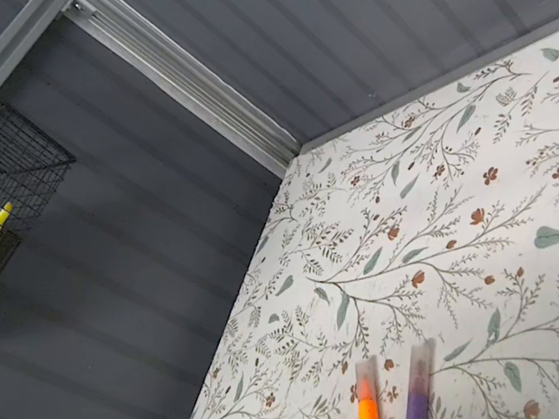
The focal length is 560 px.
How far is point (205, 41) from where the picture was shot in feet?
2.592

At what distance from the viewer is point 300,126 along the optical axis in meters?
0.868

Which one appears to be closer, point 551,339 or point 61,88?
point 551,339

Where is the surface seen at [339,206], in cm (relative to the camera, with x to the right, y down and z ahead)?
(7.5, -0.5, 66.8)

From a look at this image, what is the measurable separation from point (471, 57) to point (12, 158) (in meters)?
0.533

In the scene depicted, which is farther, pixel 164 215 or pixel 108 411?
pixel 164 215

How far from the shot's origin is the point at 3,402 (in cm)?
66.0

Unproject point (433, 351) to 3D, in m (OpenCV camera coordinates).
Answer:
(0.124, 0.105, 0.432)

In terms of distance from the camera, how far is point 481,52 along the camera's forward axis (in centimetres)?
61.4

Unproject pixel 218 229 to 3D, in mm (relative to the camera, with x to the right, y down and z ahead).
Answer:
(-79, 25, 826)

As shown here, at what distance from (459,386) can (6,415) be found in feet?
1.622

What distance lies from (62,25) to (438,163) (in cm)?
51.9

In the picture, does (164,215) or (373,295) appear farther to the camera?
(164,215)

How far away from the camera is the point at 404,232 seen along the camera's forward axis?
21.26 inches

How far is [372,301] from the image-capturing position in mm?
528

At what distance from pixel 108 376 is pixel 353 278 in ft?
1.080

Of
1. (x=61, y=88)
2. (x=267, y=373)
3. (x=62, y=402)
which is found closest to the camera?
(x=267, y=373)

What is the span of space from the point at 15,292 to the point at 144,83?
0.982ft

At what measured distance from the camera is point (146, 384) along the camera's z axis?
0.735 m

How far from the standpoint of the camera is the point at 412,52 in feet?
2.153

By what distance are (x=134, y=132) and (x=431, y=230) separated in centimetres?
45.1

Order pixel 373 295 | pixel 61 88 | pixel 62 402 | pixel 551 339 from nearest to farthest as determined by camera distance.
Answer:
pixel 551 339 → pixel 373 295 → pixel 62 402 → pixel 61 88

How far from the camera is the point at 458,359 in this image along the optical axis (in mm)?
408
